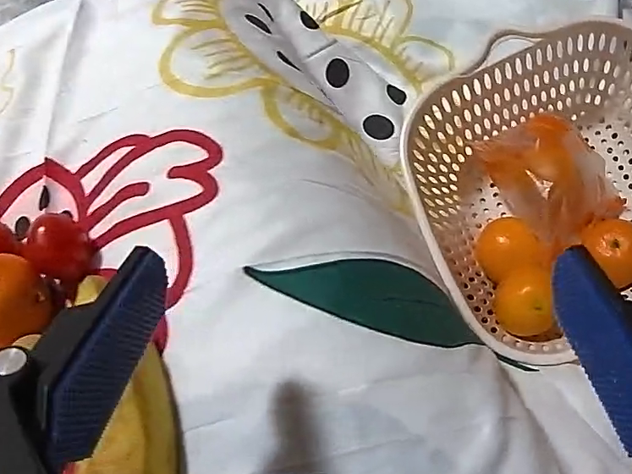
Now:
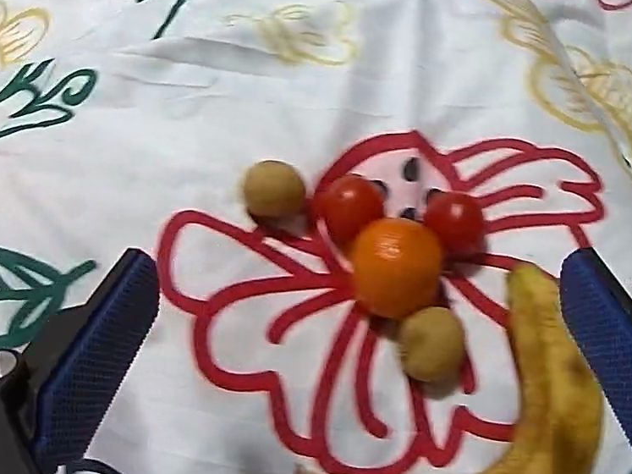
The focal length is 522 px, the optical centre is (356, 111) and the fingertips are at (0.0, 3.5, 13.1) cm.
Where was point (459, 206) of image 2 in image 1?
[45, 230]
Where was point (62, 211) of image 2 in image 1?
out of view
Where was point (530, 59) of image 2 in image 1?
[172, 37]
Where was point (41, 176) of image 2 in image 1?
out of view
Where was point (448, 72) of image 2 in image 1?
[87, 84]
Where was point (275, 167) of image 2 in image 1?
out of view
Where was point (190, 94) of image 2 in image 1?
out of view
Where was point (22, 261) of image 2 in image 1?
out of view
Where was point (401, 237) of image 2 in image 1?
out of view
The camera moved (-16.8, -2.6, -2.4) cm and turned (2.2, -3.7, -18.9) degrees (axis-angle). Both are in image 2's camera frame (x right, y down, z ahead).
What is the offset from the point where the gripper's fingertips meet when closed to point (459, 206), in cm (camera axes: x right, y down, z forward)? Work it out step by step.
Match in image 1: (45, 230)
Lens distortion: too large to triangulate
Estimated depth ≈ 21.0 cm
Right of the camera ≈ 4.3 cm
Down from the camera ≈ 3.9 cm
Offset = (right, down, depth) - fingertips = (4.3, 3.9, 21.0) - (0.0, 3.5, 13.1) = (4.3, 0.4, 7.9) cm
If I closed now, would that point be between the fingertips? no
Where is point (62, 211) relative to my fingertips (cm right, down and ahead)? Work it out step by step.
Match in image 1: out of view, so can't triangulate
Estimated depth ≈ 18.2 cm
Right of the camera ≈ -11.8 cm
Down from the camera ≈ 4.0 cm
Offset = (right, down, depth) - fingertips = (-11.8, 4.0, 18.2) - (0.0, 3.5, 13.1) = (-11.8, 0.5, 5.1) cm
If I closed now, would that point be between the fingertips? no
